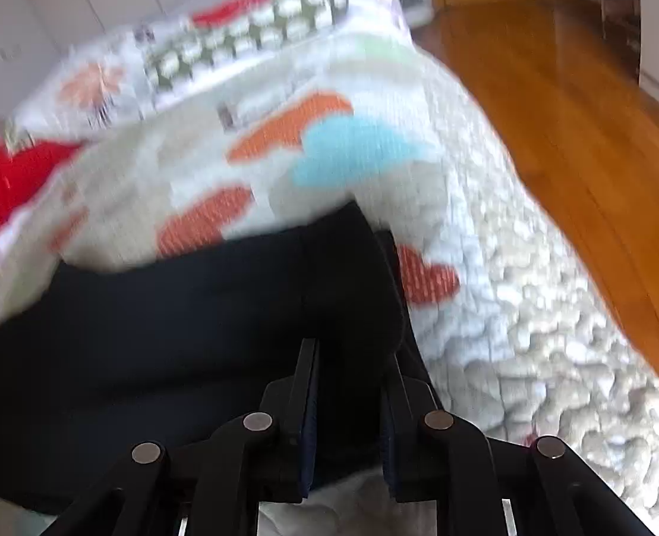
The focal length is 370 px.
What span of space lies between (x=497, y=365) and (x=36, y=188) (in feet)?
3.20

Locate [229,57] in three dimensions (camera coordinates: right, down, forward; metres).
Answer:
(-0.184, -0.380, 0.572)

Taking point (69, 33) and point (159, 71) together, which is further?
point (69, 33)

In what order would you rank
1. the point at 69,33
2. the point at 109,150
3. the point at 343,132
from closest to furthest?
the point at 343,132
the point at 109,150
the point at 69,33

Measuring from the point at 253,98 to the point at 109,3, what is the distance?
2.15m

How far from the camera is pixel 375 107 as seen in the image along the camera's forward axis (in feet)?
0.95

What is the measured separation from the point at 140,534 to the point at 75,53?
3.751ft

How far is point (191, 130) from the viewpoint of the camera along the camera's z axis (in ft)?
1.39

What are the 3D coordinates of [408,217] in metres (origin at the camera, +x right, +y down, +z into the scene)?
(0.046, -0.029, 0.211)

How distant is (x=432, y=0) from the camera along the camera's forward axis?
6.673ft

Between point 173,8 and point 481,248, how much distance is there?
7.459 ft

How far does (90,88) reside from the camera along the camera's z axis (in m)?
0.62

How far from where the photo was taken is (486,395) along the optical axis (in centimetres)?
13.7

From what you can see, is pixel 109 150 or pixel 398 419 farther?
pixel 109 150

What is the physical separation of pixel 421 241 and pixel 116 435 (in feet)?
0.67

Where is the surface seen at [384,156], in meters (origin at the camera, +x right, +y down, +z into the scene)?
(0.039, -0.079, 0.249)

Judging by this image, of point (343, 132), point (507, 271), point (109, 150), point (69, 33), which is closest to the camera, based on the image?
point (507, 271)

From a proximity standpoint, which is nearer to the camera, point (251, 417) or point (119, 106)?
point (251, 417)

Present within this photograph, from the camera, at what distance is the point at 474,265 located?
0.19 meters

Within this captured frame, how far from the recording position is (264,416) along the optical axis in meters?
0.08

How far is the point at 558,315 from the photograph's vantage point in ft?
0.54

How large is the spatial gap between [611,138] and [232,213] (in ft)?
3.89

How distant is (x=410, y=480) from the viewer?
6.4 centimetres
